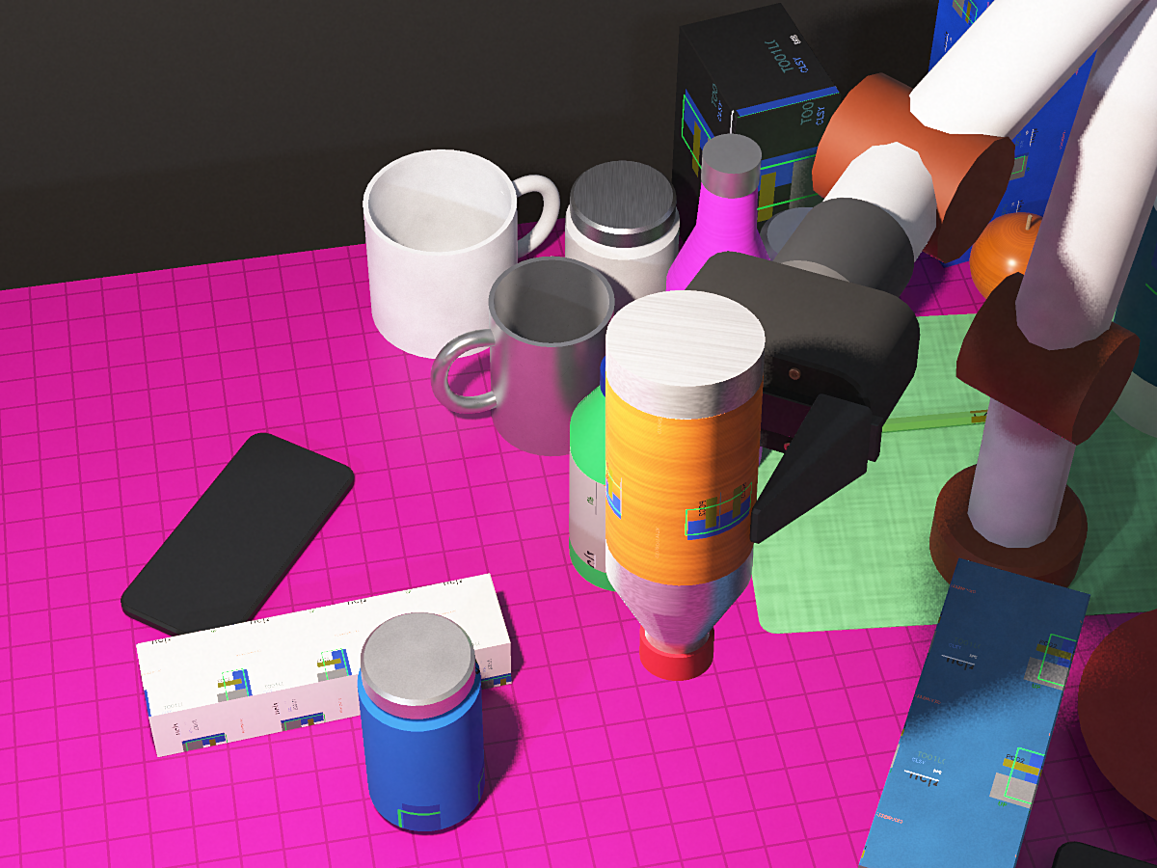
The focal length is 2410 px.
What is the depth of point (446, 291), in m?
1.398
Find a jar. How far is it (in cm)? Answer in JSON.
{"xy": [624, 227], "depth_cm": 137.8}
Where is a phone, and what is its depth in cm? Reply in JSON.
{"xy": [238, 538], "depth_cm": 134.0}
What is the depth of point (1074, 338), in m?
1.188
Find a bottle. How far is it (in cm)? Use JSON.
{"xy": [681, 468], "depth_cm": 87.6}
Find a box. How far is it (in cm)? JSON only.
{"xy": [297, 664], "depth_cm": 124.7}
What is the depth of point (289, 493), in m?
1.361
